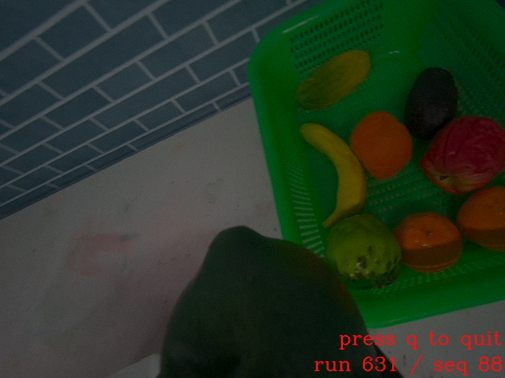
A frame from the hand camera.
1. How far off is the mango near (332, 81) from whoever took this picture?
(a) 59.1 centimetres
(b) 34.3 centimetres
b
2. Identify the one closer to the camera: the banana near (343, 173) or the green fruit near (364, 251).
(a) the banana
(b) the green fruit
b
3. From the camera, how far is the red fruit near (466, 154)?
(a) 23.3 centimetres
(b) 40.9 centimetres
a
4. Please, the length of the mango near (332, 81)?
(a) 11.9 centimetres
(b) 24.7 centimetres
a
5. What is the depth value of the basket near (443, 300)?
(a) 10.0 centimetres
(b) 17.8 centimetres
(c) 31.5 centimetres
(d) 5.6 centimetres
b
